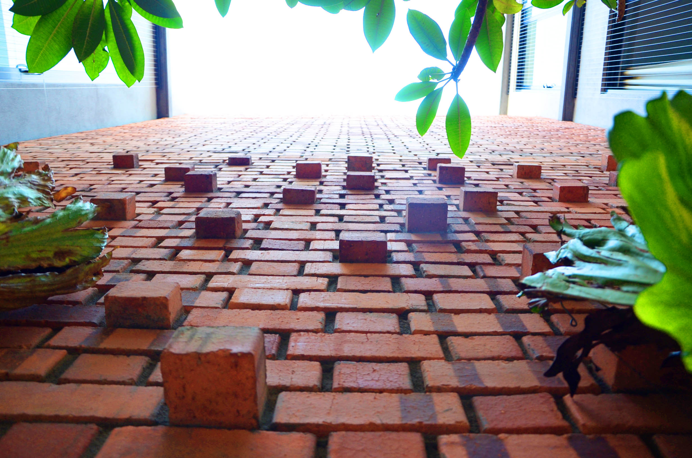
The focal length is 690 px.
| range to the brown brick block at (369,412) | 29 inches |
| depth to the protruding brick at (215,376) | 28 inches |
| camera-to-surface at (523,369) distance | 32 inches |
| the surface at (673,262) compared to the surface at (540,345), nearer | the surface at (673,262) |
